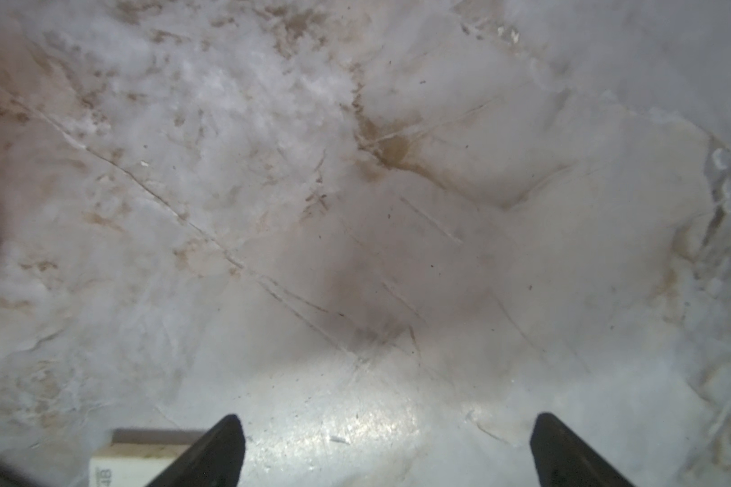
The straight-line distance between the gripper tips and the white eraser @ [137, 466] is 112 mm.
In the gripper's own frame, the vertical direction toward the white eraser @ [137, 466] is down.
